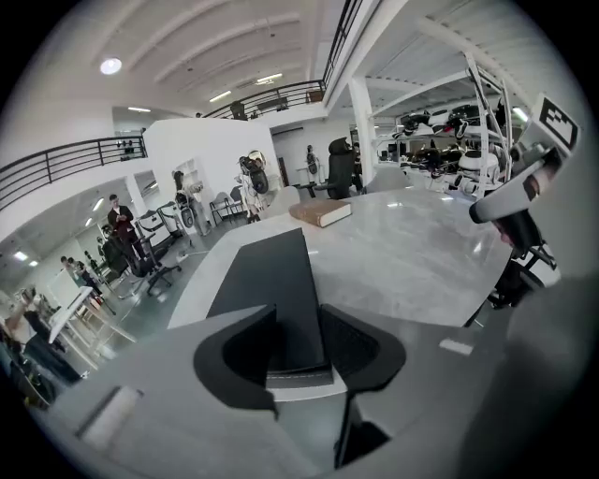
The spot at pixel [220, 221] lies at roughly 381.3 cm from the camera.
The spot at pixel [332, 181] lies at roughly 162.0 cm from the camera.
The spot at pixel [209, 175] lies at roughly 327.7 cm from the camera.
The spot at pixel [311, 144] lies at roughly 482.6 cm from the camera.
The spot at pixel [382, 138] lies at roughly 174.8 cm from the camera.
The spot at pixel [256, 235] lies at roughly 55.3 cm from the camera.
